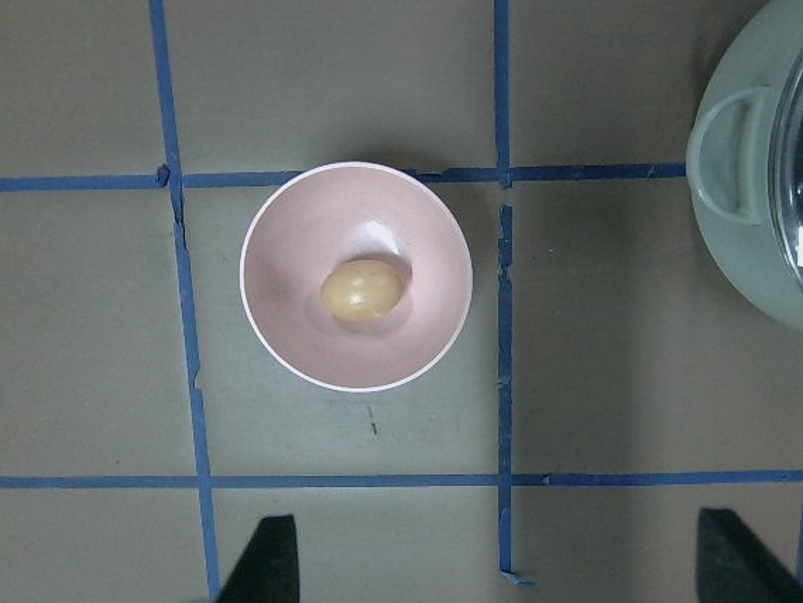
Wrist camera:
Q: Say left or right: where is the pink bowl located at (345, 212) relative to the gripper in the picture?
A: left
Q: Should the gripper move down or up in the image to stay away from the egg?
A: down
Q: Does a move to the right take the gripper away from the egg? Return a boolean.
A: True
